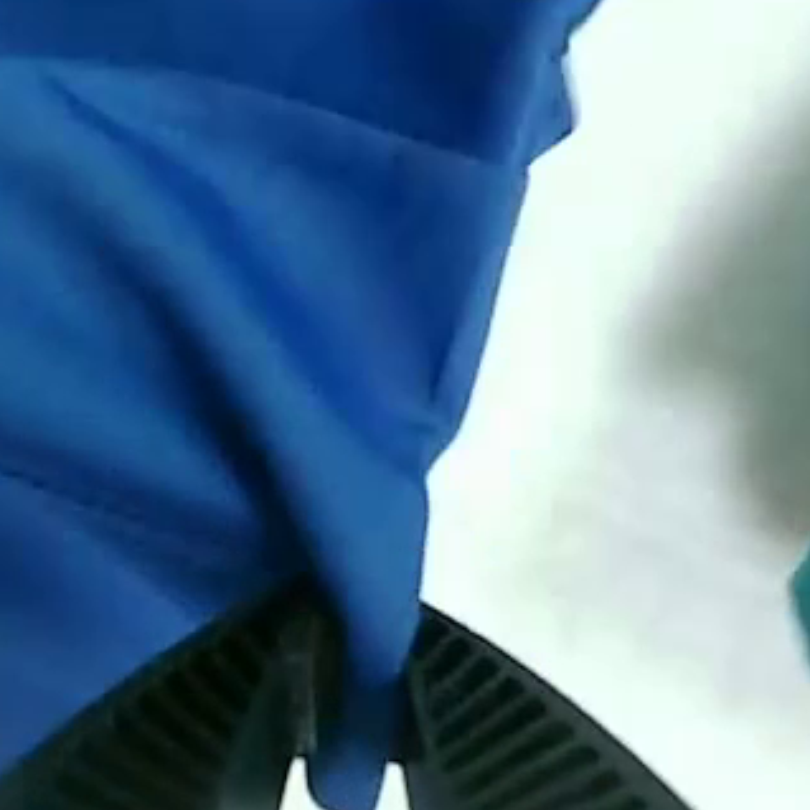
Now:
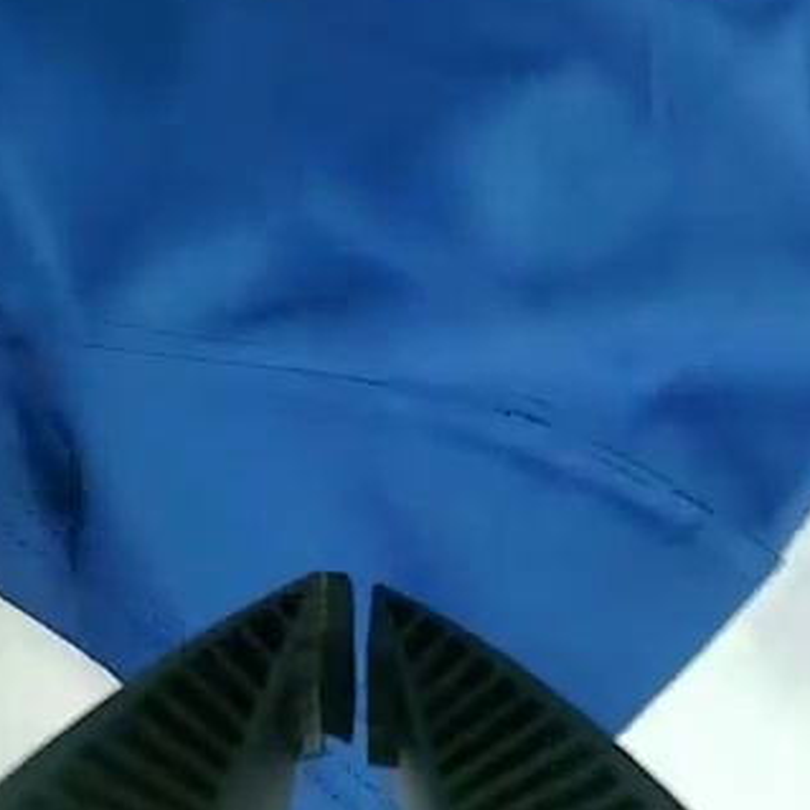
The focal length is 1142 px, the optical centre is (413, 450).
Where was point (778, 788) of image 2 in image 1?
hidden
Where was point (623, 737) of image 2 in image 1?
hidden
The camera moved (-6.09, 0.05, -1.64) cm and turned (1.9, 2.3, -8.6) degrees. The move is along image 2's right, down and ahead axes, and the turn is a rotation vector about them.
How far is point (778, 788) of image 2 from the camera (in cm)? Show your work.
Same point in image 1: hidden, so can't triangulate
Depth ≈ 23.0 cm
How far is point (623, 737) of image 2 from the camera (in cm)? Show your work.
Same point in image 1: hidden, so can't triangulate
Depth ≈ 22.7 cm
